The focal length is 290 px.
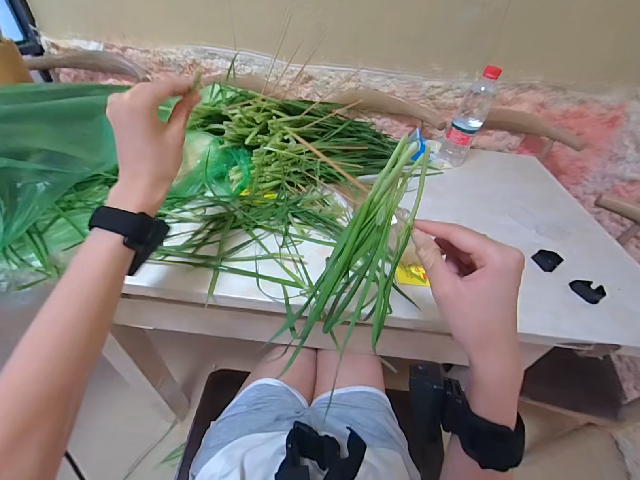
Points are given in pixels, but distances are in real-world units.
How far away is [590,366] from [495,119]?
108.3 centimetres

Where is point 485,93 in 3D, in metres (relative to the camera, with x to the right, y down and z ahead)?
(0.353, -0.312, 0.626)

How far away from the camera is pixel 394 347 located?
53.0 centimetres

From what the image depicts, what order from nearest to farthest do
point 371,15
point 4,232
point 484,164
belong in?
point 4,232 → point 484,164 → point 371,15

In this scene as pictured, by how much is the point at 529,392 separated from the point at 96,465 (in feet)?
4.728

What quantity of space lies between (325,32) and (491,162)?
33.37 inches

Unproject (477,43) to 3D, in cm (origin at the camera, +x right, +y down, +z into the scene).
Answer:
(62.3, -77.7, 116.4)

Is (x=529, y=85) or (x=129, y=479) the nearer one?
(x=129, y=479)

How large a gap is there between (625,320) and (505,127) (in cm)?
119.3

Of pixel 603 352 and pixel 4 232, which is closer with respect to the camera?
pixel 4 232

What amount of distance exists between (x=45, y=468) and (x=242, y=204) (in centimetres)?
40.2

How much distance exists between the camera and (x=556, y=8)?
93.6 centimetres

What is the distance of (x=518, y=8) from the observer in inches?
40.42

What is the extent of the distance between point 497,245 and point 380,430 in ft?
1.242

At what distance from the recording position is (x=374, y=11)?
1108 millimetres

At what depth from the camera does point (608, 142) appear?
4.127ft

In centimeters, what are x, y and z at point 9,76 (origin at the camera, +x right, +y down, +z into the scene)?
(-63.0, -33.2, 59.3)

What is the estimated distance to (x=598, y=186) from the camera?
134.6 centimetres

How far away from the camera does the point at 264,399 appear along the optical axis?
0.476 m

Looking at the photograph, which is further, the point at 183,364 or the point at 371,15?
the point at 371,15

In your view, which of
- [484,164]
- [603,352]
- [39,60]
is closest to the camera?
[603,352]

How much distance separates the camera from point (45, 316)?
0.237 meters

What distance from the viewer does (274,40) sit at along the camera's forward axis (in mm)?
1222
